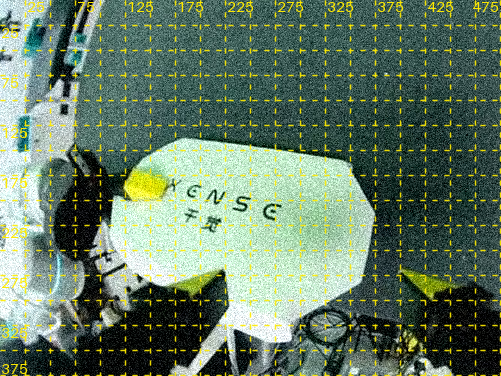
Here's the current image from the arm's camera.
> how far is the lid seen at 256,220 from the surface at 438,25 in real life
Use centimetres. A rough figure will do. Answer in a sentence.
I'd say 28 centimeters.
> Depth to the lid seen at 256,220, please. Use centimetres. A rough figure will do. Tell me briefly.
Approximately 20 centimeters.
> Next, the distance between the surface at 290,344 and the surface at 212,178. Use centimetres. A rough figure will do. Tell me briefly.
Roughly 112 centimeters.
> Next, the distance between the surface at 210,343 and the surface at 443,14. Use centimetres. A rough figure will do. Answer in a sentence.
They're about 210 centimeters apart.
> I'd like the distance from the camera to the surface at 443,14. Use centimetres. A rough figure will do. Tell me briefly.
Somewhere near 15 centimeters.
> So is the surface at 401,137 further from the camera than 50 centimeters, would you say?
no
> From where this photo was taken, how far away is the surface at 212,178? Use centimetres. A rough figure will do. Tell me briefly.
Looks like 24 centimeters.
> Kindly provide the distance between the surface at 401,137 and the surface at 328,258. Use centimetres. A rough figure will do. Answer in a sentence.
I'd say 14 centimeters.
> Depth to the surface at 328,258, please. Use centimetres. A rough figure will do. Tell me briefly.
Roughly 17 centimeters from the viewpoint.
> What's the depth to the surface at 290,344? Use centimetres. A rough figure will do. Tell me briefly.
102 centimeters from the camera.
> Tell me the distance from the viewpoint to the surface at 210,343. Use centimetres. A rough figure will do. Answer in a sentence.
That's 162 centimeters.
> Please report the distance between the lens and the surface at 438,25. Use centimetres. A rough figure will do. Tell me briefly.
Around 16 centimeters.
